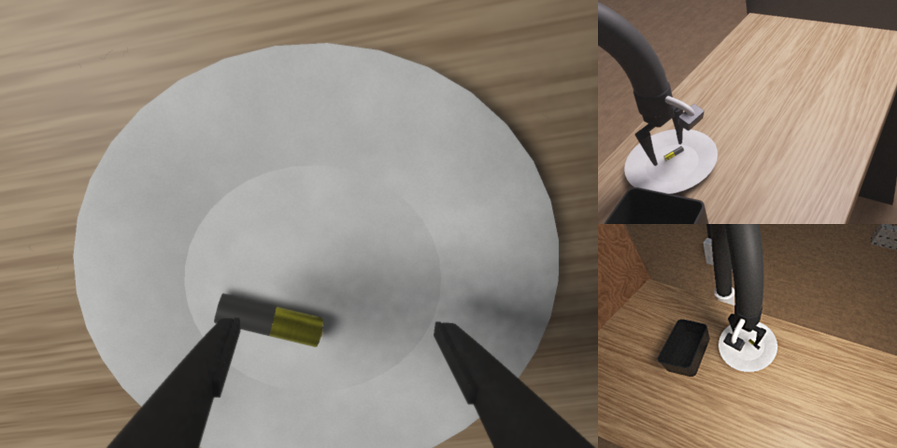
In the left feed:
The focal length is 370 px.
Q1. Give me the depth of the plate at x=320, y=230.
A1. About 17.0 cm from the camera.

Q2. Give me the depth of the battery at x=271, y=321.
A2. About 17.2 cm from the camera.

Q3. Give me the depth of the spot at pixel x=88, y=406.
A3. About 21.6 cm from the camera.

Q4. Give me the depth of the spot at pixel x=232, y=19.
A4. About 14.5 cm from the camera.

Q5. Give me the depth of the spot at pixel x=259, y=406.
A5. About 20.1 cm from the camera.

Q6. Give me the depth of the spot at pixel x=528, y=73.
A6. About 14.9 cm from the camera.

